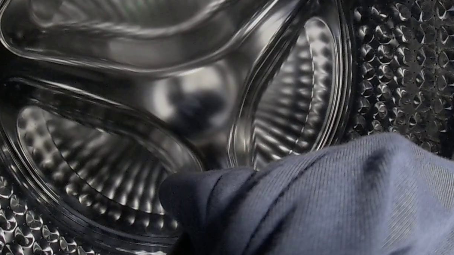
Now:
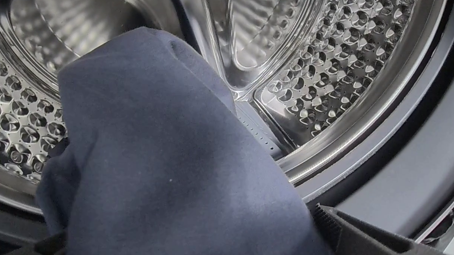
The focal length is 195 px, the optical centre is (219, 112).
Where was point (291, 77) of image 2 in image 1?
hidden
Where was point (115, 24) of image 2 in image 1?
[130, 165]
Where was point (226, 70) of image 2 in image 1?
hidden
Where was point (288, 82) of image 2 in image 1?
hidden
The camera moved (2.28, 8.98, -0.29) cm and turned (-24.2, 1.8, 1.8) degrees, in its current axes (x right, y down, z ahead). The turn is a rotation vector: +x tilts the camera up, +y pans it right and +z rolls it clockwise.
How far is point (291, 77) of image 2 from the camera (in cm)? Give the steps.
In image 1: hidden, so can't triangulate
Estimated depth ≈ 32.1 cm
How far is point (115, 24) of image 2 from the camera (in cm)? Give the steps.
In image 1: (130, 165)
Lens distortion: too large to triangulate
Estimated depth ≈ 22.5 cm
